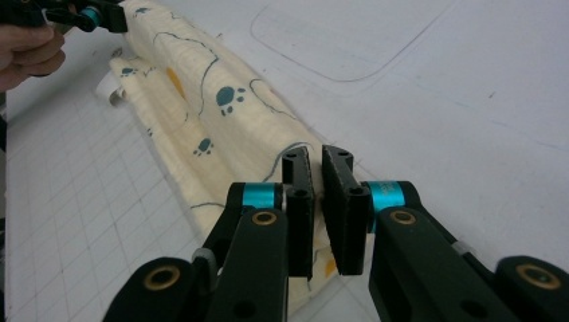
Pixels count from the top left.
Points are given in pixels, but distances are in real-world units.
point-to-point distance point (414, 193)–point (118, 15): 0.285 metres
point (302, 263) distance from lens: 0.079 metres
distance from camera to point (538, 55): 0.147 metres
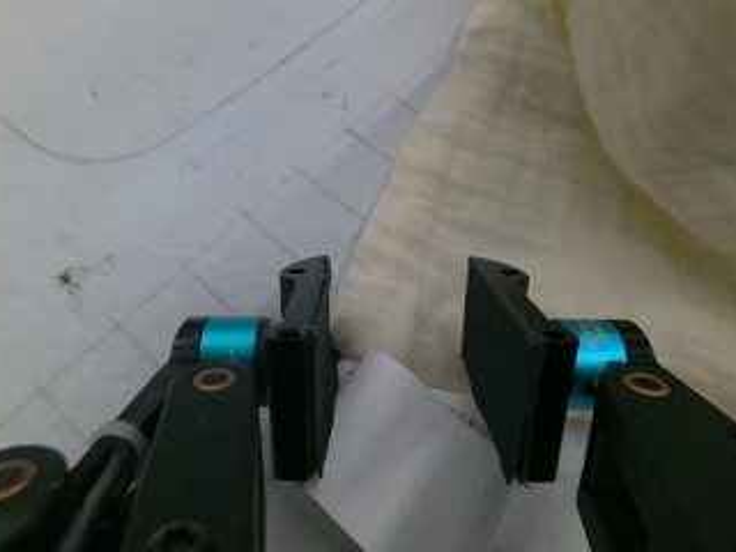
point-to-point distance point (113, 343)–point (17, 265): 0.032 metres
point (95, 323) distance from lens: 0.110 metres
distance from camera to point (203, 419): 0.061 metres
